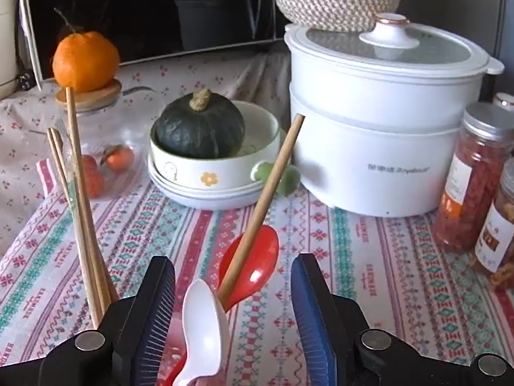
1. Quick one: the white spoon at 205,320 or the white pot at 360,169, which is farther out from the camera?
the white pot
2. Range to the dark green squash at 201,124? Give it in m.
about 0.427 m
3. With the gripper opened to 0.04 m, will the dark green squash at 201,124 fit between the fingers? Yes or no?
no
